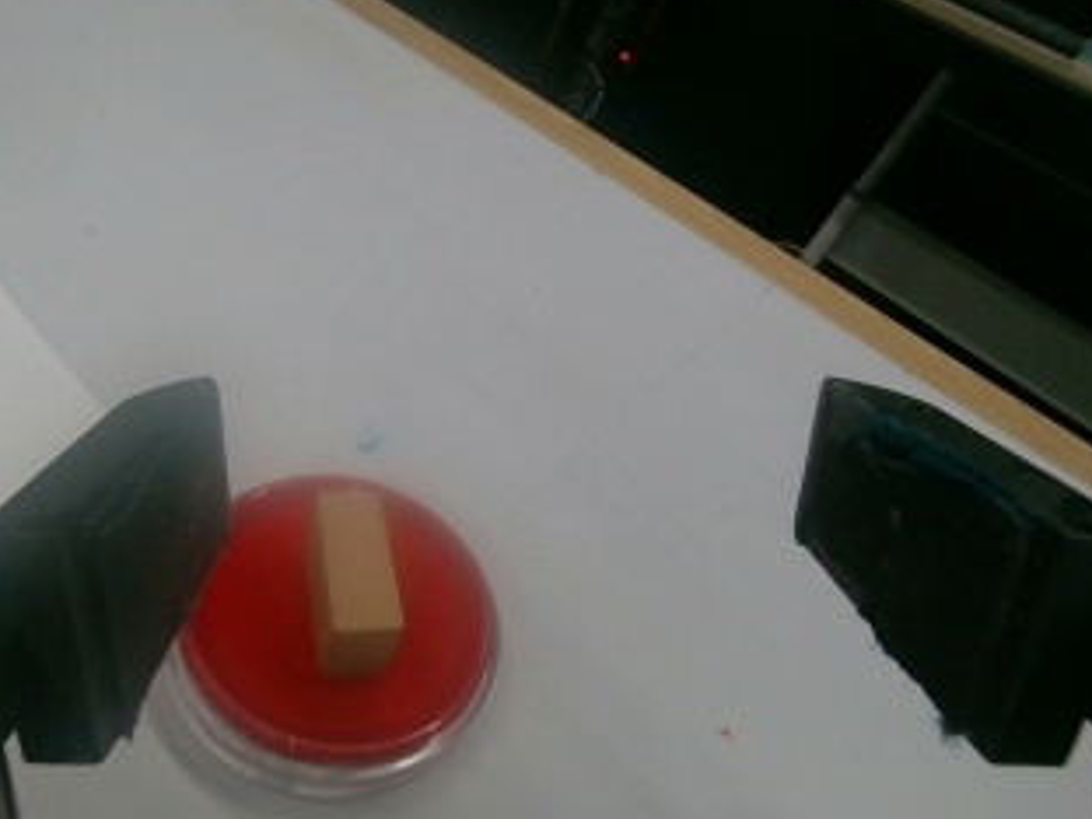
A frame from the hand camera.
Lengthwise, the small tan wooden block stamp at column 351, row 579 comes in at around 4.0 centimeters.
The real-world width of the small tan wooden block stamp at column 351, row 579 is close to 2.0 centimeters.
The camera sees the small tan wooden block stamp at column 351, row 579 at a depth of 16.0 centimeters.
